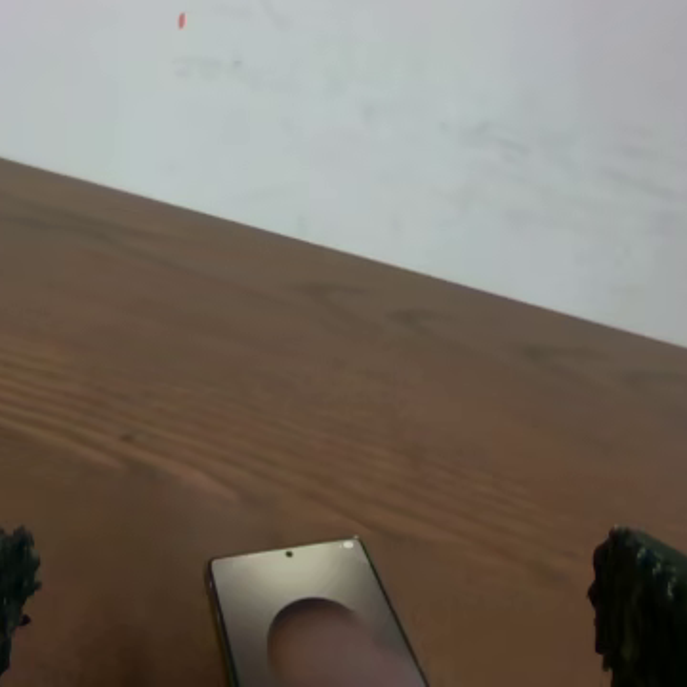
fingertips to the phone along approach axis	113 mm.
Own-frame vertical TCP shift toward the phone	Down.
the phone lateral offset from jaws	3 mm to the left.
